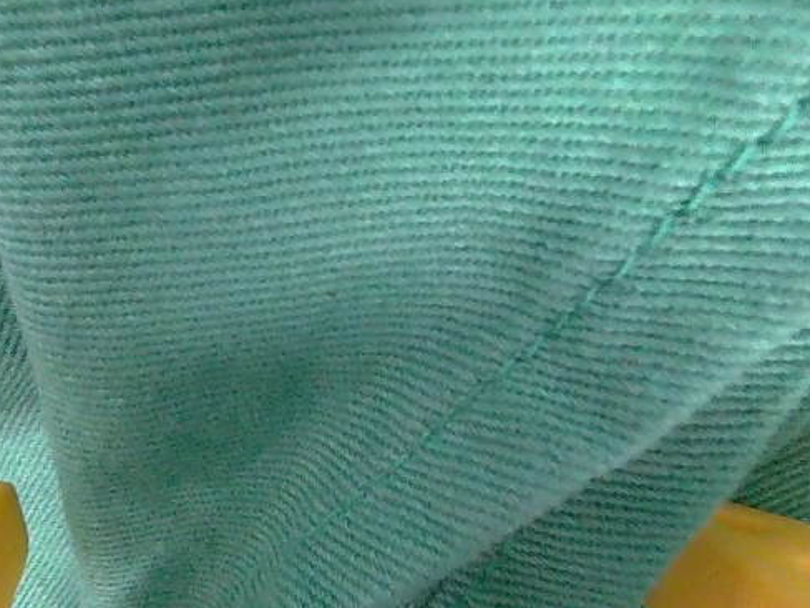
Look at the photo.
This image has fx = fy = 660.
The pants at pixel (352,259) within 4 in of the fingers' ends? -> yes
